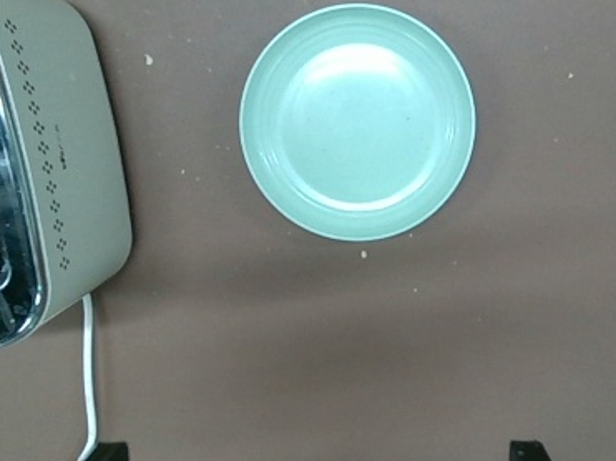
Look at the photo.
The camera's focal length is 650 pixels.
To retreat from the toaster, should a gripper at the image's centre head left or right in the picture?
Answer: Right.
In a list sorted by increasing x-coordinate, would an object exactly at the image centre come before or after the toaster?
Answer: After.
